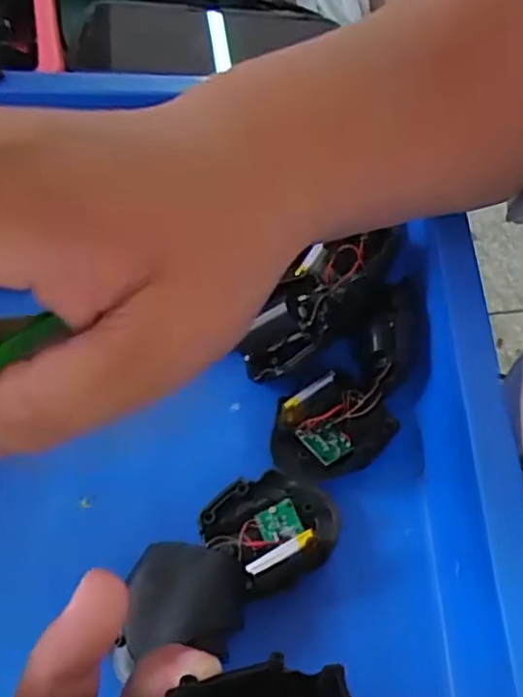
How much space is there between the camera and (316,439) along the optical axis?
1.038ft

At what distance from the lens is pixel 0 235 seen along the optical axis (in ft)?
0.42

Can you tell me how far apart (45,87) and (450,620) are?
1.067 ft

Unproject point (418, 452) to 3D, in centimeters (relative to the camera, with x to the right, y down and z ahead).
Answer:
(7.6, 5.1, 30.9)

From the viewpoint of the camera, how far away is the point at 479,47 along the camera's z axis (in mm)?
243

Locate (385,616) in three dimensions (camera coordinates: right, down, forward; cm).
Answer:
(5.4, 11.8, 27.3)

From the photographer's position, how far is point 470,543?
291 mm

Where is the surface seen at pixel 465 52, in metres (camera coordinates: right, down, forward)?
(0.074, -0.104, 0.242)

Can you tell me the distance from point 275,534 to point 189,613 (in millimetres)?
54

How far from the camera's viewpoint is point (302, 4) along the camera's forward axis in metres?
0.53

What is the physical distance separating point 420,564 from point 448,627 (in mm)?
31

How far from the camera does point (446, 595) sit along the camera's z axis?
27.8cm

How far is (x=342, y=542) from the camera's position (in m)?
0.29

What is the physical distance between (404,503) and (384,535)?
0.02 metres

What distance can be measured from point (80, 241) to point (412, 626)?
0.719 ft

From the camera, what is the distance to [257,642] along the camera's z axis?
0.26m

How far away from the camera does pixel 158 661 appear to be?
5.48 inches

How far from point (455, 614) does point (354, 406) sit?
108 mm
